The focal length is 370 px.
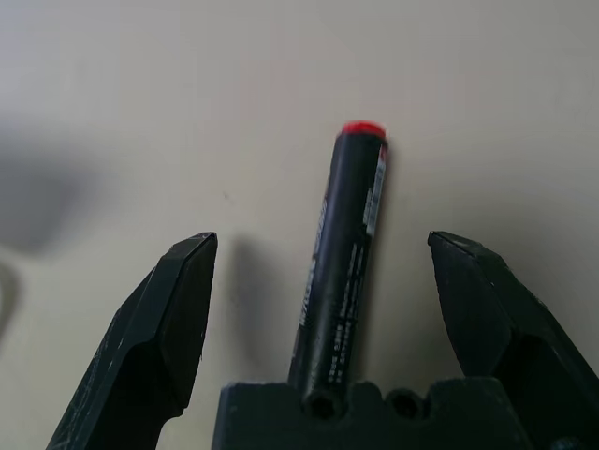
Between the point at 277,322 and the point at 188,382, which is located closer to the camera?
the point at 188,382

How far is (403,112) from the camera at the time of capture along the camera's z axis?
0.423 feet

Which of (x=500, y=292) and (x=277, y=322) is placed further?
(x=277, y=322)

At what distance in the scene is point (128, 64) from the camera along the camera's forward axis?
156 millimetres

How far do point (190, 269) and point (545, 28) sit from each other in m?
0.15

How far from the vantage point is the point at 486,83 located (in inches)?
5.00

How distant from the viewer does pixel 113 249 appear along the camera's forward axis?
0.13 m

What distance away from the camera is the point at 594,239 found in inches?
4.28

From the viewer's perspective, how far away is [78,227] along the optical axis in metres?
0.14

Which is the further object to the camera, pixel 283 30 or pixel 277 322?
pixel 283 30

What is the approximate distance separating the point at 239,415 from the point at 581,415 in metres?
0.06

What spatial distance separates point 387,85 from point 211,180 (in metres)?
0.07

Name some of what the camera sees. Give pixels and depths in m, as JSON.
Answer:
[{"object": "red marker", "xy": [343, 254], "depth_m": 0.113}]

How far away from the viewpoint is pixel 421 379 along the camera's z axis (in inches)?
4.27

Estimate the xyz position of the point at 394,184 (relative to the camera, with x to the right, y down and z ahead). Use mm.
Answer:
(34, -14, 124)

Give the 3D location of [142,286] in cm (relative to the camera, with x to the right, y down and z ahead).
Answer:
(-3.6, 1.5, 8.9)

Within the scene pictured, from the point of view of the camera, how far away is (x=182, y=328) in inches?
3.51

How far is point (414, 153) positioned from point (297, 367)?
79mm
